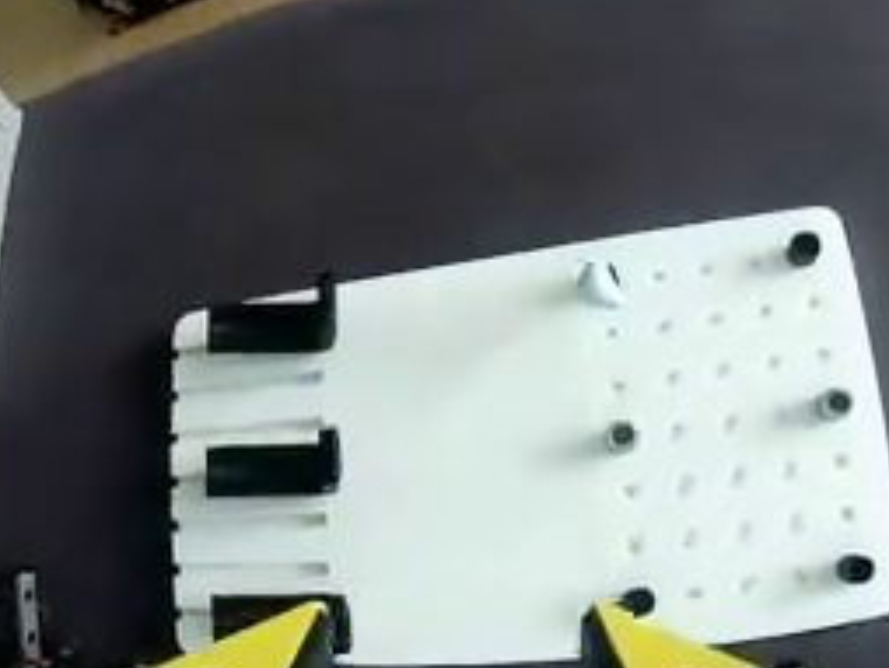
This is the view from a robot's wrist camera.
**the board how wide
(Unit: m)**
My estimate is 0.159 m.

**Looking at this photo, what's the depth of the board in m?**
Maybe 0.275 m.

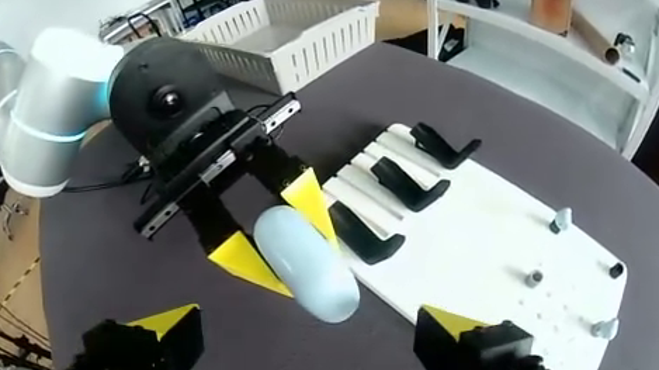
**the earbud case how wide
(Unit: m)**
My estimate is 0.023 m.

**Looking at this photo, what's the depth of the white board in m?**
Maybe 0.214 m.

